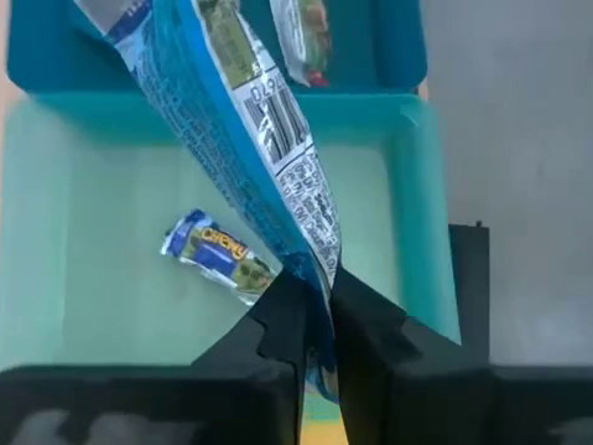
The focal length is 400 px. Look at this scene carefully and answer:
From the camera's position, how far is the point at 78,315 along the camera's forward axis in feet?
0.85

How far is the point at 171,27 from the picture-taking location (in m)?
0.07

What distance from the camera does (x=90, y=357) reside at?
0.845ft

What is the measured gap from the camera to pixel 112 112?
9.58 inches

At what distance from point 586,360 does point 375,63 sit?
1.33 metres

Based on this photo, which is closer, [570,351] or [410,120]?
[410,120]

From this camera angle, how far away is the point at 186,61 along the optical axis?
0.07 meters

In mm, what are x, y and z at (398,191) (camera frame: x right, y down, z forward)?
(73, -22, 294)

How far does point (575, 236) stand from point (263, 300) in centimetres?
148.8

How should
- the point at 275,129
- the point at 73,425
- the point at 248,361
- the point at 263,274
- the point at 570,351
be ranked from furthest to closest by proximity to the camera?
the point at 570,351 → the point at 263,274 → the point at 275,129 → the point at 248,361 → the point at 73,425

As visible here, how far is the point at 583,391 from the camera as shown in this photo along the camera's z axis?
0.114 feet

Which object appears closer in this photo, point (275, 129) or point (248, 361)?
point (248, 361)

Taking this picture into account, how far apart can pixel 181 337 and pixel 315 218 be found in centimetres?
21.3

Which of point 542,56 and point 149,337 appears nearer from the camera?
point 149,337

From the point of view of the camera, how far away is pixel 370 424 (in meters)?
0.07

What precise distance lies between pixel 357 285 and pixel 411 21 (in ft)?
0.79

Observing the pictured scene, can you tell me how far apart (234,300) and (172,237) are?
0.06 m

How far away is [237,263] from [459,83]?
1271mm

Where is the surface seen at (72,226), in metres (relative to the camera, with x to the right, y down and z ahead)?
(-0.156, 0.003, 0.267)

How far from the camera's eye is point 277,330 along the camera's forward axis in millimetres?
69

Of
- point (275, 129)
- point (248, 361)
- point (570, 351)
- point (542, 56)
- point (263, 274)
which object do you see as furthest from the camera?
point (542, 56)

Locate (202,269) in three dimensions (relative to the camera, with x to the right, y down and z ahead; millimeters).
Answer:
(-62, 31, 259)

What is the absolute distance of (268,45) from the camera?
30.1 centimetres
